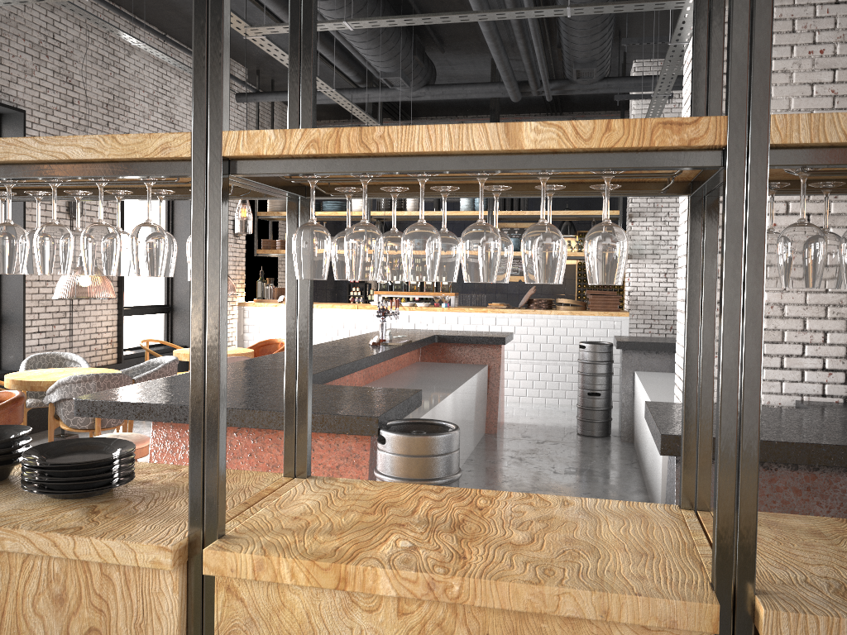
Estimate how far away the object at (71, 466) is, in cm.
217.7
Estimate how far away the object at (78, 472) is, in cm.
217.6
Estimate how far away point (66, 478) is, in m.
2.15
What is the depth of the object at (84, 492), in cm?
217.8
